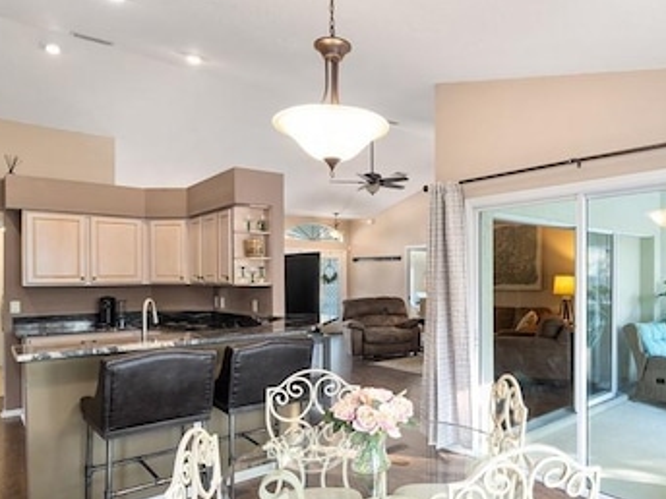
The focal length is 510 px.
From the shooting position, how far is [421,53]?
3.47 m

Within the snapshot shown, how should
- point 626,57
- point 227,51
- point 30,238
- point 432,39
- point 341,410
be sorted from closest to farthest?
point 341,410 < point 626,57 < point 432,39 < point 227,51 < point 30,238

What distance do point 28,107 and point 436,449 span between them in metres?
5.64

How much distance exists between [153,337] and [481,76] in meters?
3.70

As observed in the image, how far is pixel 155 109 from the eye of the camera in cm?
625

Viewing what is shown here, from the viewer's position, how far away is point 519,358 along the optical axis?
3.93 meters

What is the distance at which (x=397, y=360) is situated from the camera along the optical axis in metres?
8.60

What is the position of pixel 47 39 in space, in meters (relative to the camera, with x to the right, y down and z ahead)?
(-2.27, -1.73, 5.00)

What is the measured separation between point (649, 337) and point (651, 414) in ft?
1.78

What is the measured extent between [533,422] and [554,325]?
860 mm

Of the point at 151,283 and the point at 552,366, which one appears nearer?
the point at 552,366

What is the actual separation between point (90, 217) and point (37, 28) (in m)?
2.06

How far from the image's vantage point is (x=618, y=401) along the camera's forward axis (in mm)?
3168

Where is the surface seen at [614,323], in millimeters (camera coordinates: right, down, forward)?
(1949, 513, 3189)

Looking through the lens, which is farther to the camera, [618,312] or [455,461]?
[618,312]

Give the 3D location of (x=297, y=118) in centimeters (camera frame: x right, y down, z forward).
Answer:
(-12, -57, 240)

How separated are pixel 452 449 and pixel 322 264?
9035 millimetres

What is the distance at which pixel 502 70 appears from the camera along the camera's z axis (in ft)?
11.4

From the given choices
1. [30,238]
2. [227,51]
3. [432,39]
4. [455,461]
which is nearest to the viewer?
[455,461]

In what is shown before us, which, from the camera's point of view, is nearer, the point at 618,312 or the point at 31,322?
the point at 618,312

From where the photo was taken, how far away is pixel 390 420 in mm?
1727

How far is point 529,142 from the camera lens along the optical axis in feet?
11.6

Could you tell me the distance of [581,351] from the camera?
3226 millimetres
